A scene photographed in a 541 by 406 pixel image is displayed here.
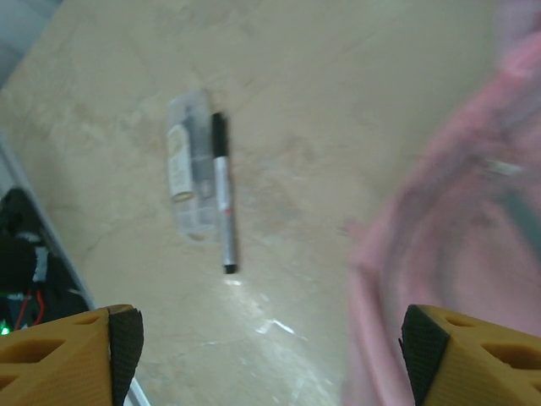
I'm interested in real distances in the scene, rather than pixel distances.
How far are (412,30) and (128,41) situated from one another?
0.990 feet

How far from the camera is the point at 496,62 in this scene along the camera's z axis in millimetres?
228

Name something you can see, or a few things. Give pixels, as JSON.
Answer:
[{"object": "clear packet", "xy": [188, 165]}]

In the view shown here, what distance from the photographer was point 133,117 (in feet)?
1.156

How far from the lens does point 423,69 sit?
246mm

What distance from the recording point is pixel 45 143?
40.4 centimetres

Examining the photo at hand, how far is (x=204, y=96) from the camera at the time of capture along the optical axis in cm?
32.0

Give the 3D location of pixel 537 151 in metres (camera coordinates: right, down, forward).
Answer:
(0.125, -0.023, 0.154)

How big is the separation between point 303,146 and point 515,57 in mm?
146

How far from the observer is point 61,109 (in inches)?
15.91

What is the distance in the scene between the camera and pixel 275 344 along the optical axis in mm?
256

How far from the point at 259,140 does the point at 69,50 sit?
0.305 m

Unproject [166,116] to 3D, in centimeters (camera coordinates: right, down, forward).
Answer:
(-10.3, -8.5, 33.5)

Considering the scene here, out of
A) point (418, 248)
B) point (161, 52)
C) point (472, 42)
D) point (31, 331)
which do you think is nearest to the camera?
point (31, 331)

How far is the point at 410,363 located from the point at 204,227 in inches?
8.95

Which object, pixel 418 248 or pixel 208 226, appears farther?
pixel 208 226

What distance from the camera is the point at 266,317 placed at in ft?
0.860

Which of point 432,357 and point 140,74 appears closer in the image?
point 432,357
